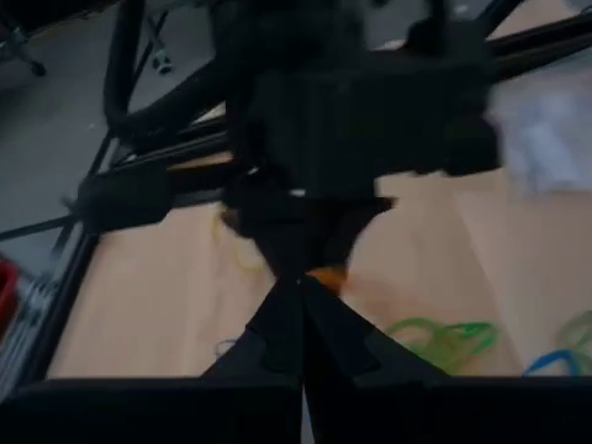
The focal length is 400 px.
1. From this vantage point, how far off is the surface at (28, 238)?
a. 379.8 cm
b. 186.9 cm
b
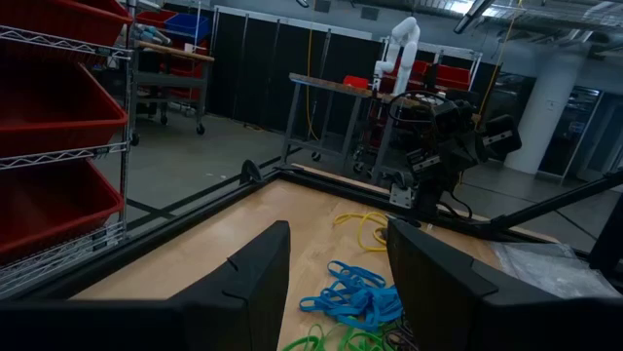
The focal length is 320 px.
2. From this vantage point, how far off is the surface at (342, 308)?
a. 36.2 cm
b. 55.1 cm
a
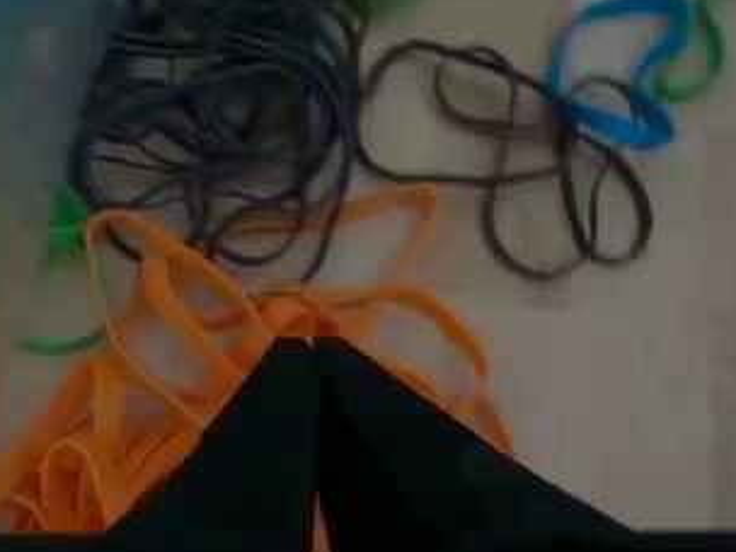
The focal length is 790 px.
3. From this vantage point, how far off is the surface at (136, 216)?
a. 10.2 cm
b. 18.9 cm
b
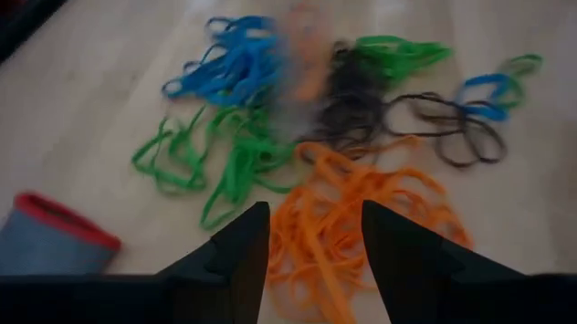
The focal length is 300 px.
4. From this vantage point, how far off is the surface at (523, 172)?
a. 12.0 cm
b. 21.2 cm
b
